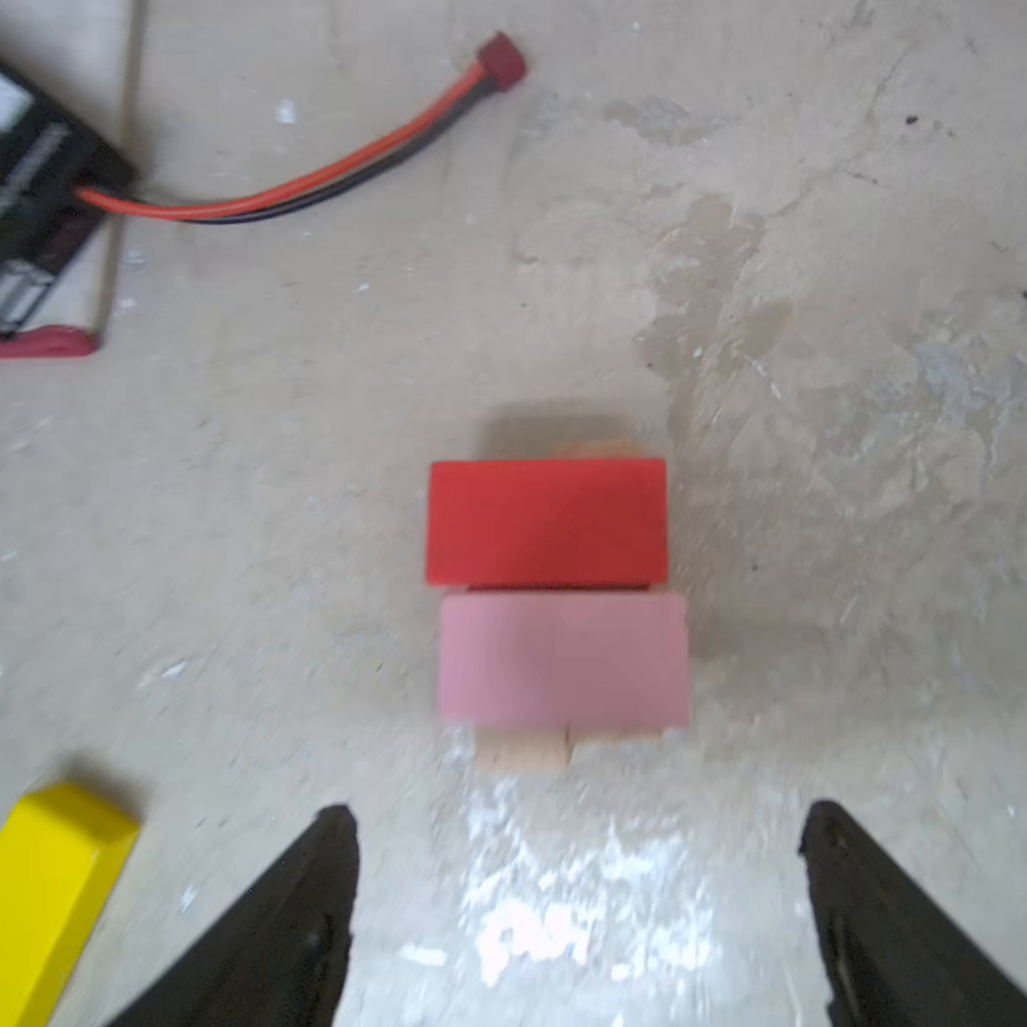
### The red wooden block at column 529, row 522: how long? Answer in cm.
5.9 centimeters end to end.

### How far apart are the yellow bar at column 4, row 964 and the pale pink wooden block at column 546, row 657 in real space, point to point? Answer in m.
Around 0.162 meters, point to point.

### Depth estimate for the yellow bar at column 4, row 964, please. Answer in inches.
Maybe 5.9 inches.

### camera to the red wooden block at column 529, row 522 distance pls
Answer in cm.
Close to 14.3 centimeters.

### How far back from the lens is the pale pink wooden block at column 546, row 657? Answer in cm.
Close to 13.8 centimeters.

